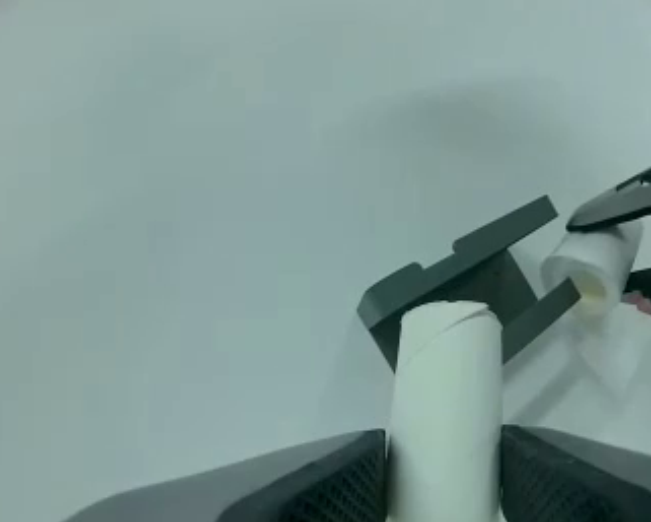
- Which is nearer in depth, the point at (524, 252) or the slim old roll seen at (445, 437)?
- the slim old roll seen at (445, 437)
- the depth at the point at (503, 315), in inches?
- 10.1in
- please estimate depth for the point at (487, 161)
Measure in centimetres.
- 31.9cm
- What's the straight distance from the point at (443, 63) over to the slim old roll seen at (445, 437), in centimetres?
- 46.3cm
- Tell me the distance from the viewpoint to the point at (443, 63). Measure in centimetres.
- 37.5cm
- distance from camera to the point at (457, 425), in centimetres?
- 8.2cm
